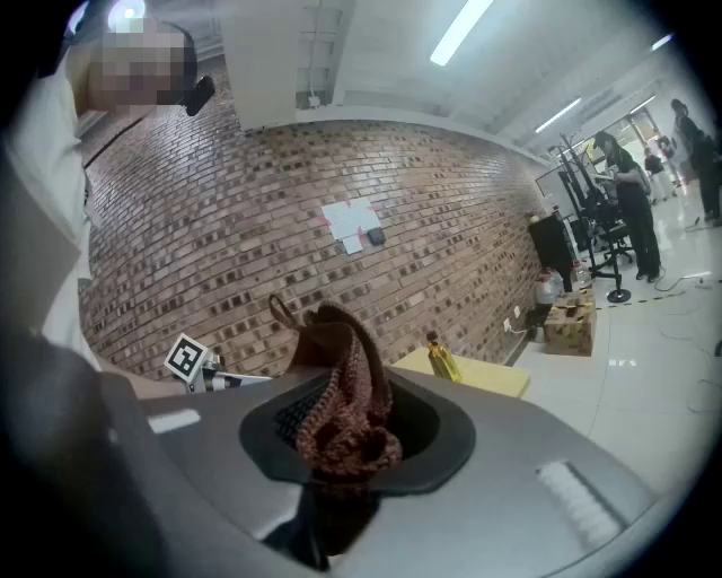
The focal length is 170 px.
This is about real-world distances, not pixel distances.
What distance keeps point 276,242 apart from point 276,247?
0.031 metres

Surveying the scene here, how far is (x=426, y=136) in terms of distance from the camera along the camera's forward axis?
130.3 centimetres

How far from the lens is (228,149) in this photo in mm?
788

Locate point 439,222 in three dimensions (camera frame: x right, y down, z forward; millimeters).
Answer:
(559, -426, 1116)

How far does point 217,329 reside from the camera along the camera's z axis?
665 mm

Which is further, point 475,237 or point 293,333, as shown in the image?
point 475,237

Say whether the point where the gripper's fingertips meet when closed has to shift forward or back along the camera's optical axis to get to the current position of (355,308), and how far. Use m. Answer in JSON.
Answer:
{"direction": "forward", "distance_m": 0.757}

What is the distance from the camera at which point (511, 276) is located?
1296 mm

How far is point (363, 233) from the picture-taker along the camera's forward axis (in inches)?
37.02

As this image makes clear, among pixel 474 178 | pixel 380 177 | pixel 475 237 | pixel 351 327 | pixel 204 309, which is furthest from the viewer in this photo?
pixel 474 178

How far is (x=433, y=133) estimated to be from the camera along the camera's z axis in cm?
135.1

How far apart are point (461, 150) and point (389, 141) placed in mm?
983

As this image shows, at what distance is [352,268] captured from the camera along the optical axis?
35.09 inches

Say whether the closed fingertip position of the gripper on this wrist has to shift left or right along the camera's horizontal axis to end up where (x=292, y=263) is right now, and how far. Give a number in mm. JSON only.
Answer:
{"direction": "left", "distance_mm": 331}

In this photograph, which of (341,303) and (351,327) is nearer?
(351,327)

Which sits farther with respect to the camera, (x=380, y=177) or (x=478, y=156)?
(x=478, y=156)

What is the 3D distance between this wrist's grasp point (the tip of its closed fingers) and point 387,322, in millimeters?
821

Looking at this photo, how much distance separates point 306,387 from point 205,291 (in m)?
0.950

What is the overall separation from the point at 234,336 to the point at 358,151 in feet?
4.480

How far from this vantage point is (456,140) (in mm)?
1456

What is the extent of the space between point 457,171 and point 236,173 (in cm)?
178.9

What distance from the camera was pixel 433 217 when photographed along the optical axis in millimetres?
1112

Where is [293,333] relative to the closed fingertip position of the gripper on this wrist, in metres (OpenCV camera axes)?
(-0.312, 0.189, 0.658)

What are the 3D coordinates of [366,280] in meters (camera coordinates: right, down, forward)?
(0.028, -0.012, 0.901)

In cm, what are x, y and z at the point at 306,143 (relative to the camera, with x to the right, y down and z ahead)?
(-36.8, -93.9, 93.8)

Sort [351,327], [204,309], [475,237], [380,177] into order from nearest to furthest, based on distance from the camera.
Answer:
[351,327] → [204,309] → [380,177] → [475,237]

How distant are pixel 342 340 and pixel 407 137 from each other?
1.783 metres
